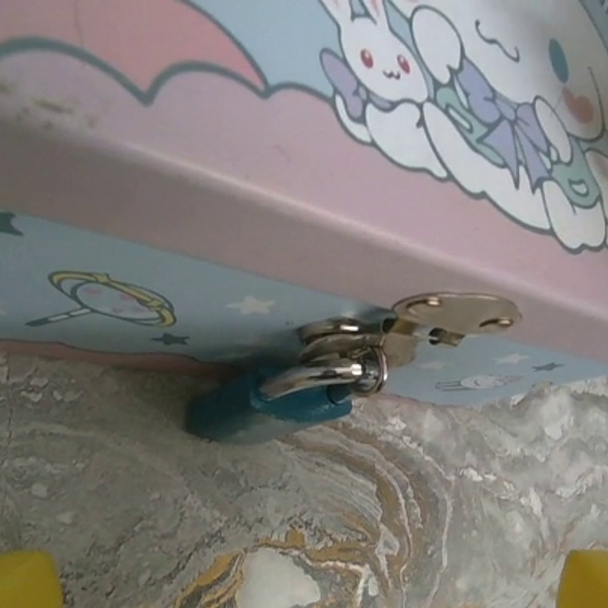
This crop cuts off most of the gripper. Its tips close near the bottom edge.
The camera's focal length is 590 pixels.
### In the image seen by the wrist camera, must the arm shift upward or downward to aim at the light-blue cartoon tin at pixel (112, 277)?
Up

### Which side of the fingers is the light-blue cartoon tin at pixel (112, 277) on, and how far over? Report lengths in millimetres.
Left by 24mm

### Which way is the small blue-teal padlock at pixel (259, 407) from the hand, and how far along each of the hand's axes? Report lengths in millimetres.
Left by 9mm, up by 17mm and forward by 26mm

